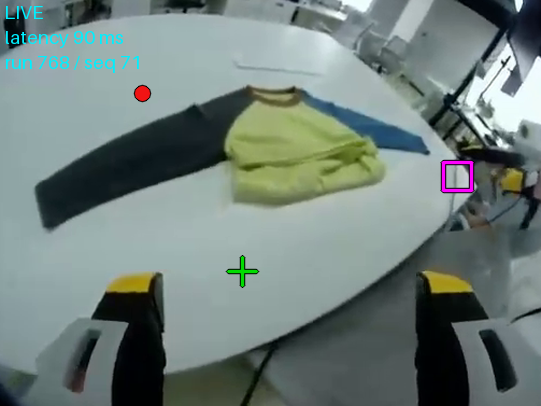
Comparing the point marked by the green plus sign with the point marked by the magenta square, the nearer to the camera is the point marked by the green plus sign.
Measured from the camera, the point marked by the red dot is 37 centimetres away.
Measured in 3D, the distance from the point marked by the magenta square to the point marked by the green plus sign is 75 centimetres.
